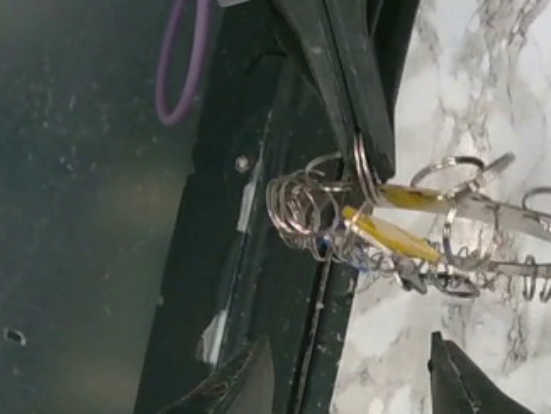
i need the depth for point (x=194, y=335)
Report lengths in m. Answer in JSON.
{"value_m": 0.488}
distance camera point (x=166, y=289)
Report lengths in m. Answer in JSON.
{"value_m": 0.509}
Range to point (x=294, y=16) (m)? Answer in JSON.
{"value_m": 0.184}
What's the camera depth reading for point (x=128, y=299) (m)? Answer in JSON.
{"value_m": 0.525}
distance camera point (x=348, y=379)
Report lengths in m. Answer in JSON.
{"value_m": 0.424}
